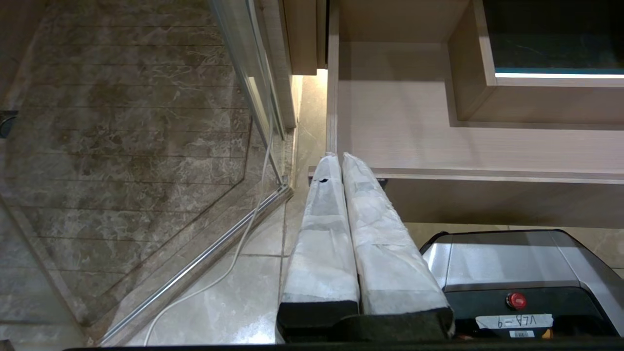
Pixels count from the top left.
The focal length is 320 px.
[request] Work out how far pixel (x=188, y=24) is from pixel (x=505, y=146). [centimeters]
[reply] approx 101.2 centimeters
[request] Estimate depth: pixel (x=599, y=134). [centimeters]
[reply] I'd say 62.0 centimeters.
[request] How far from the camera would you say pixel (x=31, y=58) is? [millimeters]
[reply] The depth is 1035 millimeters.
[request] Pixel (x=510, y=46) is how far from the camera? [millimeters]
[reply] Somewhere near 747 millimeters.
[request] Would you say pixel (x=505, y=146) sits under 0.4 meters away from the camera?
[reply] Nope.
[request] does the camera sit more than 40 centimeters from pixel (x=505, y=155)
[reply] Yep.
